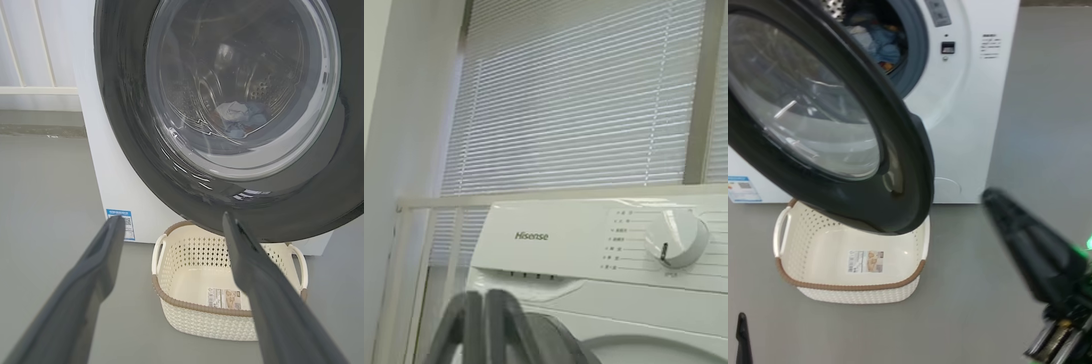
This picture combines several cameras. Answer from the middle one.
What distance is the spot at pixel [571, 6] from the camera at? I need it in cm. It's roughly 177.0cm from the lens.
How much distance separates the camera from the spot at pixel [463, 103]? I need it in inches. The spot at pixel [463, 103] sits about 78.9in away.
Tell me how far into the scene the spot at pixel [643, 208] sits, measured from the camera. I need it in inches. Around 23.1in.
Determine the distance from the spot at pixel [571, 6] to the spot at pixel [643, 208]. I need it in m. My estimate is 1.310m.
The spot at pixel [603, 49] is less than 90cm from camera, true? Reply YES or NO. NO
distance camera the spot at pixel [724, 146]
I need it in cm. 137.7cm, roughly.
